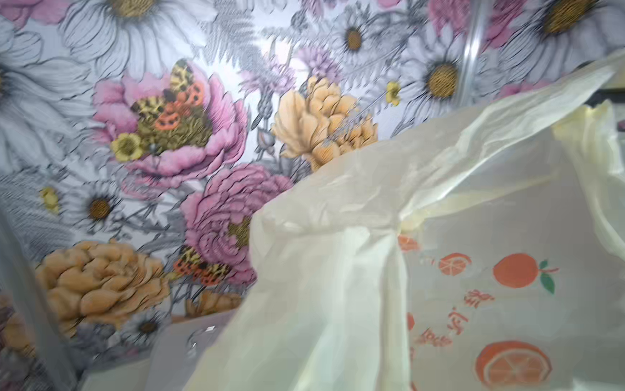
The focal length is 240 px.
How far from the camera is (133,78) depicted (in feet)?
1.643

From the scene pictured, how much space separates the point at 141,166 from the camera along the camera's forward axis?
0.563 meters

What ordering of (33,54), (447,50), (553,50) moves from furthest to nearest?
(447,50) → (553,50) → (33,54)

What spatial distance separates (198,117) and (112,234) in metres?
0.343

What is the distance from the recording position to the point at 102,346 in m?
0.683

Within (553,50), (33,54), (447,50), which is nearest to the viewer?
(33,54)

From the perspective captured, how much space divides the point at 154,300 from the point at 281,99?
629 millimetres

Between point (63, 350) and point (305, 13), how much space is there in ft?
3.296

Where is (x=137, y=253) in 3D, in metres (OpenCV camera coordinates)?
(-0.452, 0.139, 0.626)

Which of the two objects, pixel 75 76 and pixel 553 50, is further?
pixel 553 50

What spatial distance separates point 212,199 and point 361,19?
58.8 centimetres

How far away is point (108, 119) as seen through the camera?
51.1 cm

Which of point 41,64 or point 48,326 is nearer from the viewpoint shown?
point 41,64

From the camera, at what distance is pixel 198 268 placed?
0.697 meters

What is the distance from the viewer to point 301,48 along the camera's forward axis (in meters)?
0.590

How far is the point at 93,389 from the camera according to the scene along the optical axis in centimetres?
62.3

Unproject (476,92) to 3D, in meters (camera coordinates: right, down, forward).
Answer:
(0.521, -0.306, 0.755)

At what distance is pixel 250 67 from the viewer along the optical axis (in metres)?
0.567

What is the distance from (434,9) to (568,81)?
0.708 m

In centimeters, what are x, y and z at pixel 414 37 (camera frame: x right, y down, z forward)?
(29.1, -42.2, 67.4)

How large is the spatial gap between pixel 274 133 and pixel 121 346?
2.348 feet

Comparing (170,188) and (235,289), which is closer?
(170,188)

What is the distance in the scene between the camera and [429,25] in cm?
67.5
